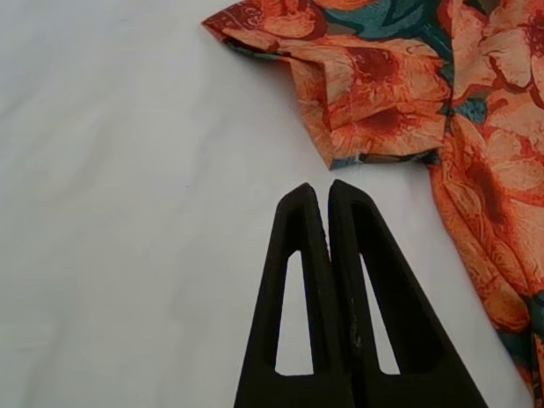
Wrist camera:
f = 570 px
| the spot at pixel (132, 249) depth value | 29.8 cm. |
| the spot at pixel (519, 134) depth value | 33.3 cm. |
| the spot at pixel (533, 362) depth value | 27.3 cm. |
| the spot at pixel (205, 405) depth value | 27.0 cm. |
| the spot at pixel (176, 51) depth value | 36.6 cm. |
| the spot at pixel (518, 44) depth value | 35.4 cm. |
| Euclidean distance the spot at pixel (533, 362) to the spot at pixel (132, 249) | 20.9 cm. |
